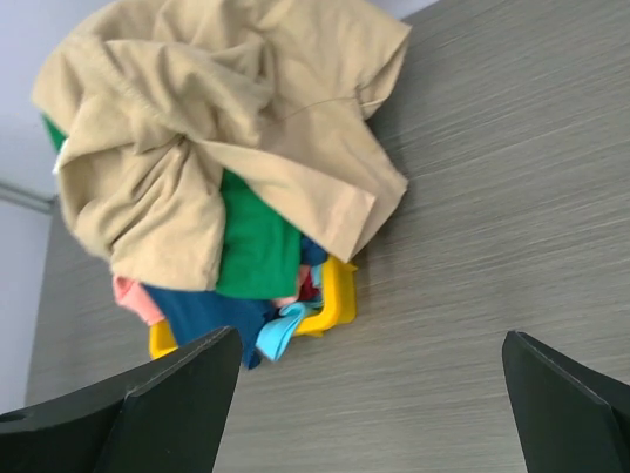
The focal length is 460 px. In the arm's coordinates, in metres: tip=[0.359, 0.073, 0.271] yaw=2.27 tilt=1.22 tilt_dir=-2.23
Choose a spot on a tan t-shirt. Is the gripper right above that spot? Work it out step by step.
Tan t-shirt: pixel (223, 117)
Where the gripper would land: (533, 385)
Offset right in the picture ≈ -0.178 m
Offset up in the picture ≈ 0.197 m
Picture right, in the arm's axes = (cos(yaw), sin(yaw)) = (cos(2.27), sin(2.27)) = (-0.644, 0.765)
Picture up, in the arm's axes = (-sin(yaw), cos(yaw)) = (-0.765, -0.644)
Move = offset right × picture right + offset up × picture up = -0.178 × (-0.644, 0.765) + 0.197 × (-0.765, -0.644) = (-0.036, -0.263) m
New position = tip + move = (0.359, 0.073) + (-0.036, -0.263) = (0.323, -0.190) m
Length of the move = √((-0.036)² + (-0.263)²) = 0.265 m
Lined up (within 0.02 m)? 0.265 ≥ 0.02, so no
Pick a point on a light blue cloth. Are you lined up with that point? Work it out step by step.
Light blue cloth: pixel (276, 335)
Where the gripper would land: (533, 385)
Offset right in the picture ≈ -0.204 m
Offset up in the picture ≈ 0.046 m
Picture right, in the arm's axes = (cos(yaw), sin(yaw)) = (cos(2.27), sin(2.27)) = (-0.644, 0.765)
Picture up, in the arm's axes = (-sin(yaw), cos(yaw)) = (-0.765, -0.644)
Move = offset right × picture right + offset up × picture up = -0.204 × (-0.644, 0.765) + 0.046 × (-0.765, -0.644) = (0.096, -0.186) m
New position = tip + move = (0.359, 0.073) + (0.096, -0.186) = (0.455, -0.113) m
Length of the move = √(0.096² + (-0.186)²) = 0.209 m
Lined up (within 0.02 m)? 0.209 ≥ 0.02, so no
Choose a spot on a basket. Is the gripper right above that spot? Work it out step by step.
Basket: pixel (334, 299)
Where the gripper would land: (533, 385)
Offset right in the picture ≈ -0.148 m
Offset up in the picture ≈ 0.073 m
Picture right, in the arm's axes = (cos(yaw), sin(yaw)) = (cos(2.27), sin(2.27)) = (-0.644, 0.765)
Picture up, in the arm's axes = (-sin(yaw), cos(yaw)) = (-0.765, -0.644)
Move = offset right × picture right + offset up × picture up = -0.148 × (-0.644, 0.765) + 0.073 × (-0.765, -0.644) = (0.039, -0.160) m
New position = tip + move = (0.359, 0.073) + (0.039, -0.160) = (0.398, -0.087) m
Length of the move = √(0.039² + (-0.160)²) = 0.165 m
Lined up (within 0.02 m)? 0.165 ≥ 0.02, so no
